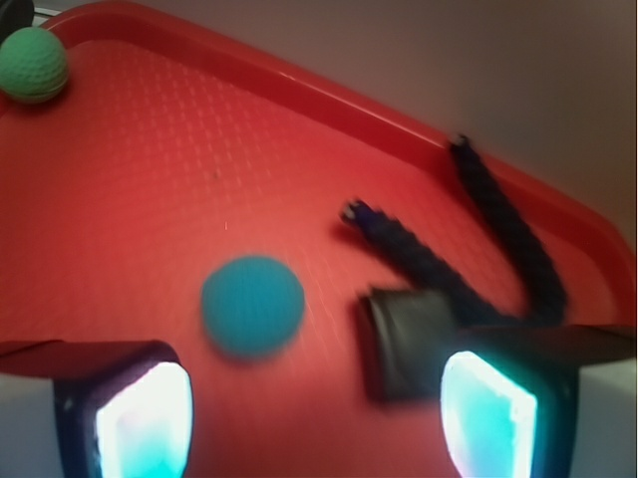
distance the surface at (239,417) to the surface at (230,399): 8 mm
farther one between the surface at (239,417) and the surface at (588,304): the surface at (588,304)
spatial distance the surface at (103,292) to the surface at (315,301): 100 mm
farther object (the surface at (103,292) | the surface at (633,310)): the surface at (633,310)
